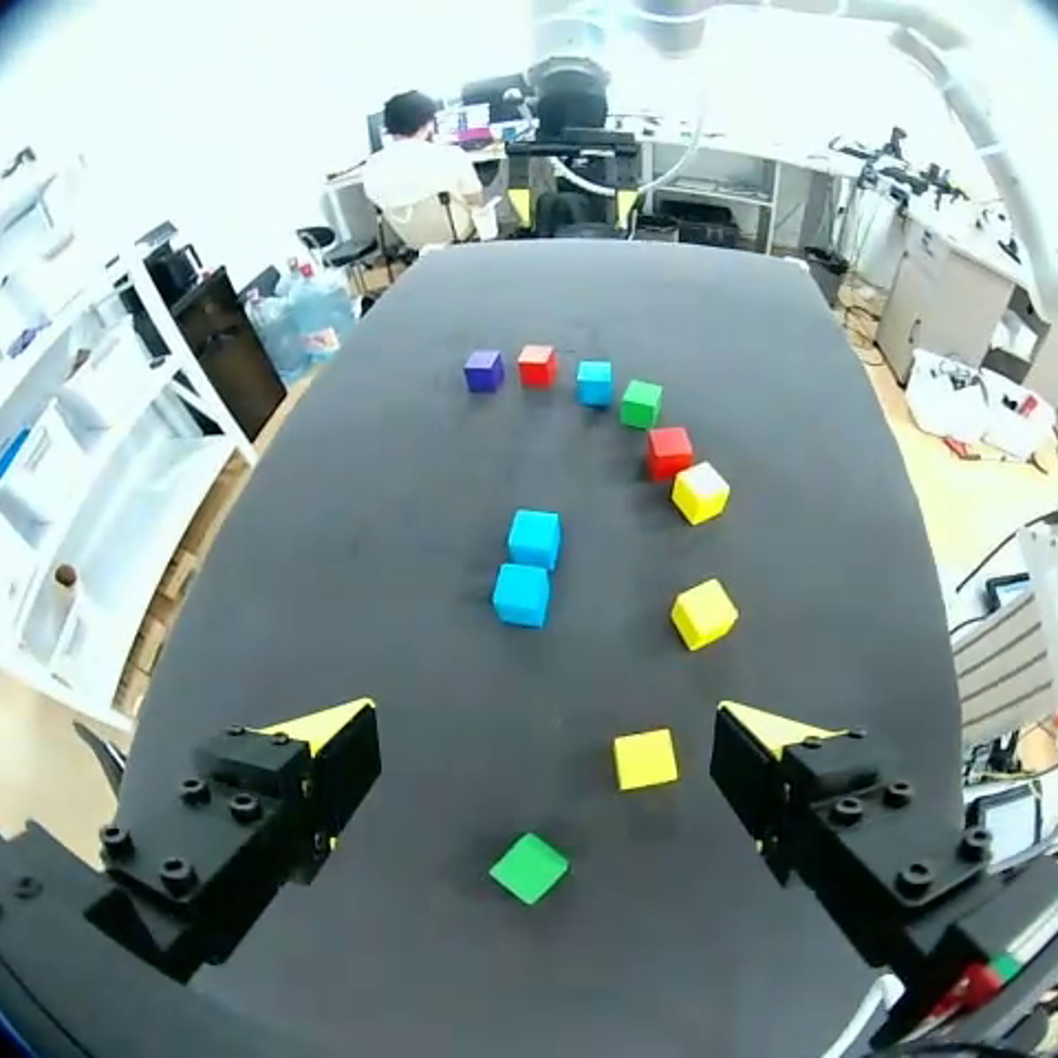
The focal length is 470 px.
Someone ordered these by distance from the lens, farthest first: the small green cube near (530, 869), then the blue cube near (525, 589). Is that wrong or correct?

wrong

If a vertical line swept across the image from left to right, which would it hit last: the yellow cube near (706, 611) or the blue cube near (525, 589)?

the yellow cube

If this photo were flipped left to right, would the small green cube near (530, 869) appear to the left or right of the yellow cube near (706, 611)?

right

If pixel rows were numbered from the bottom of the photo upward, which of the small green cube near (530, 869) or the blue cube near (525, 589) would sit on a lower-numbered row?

the small green cube

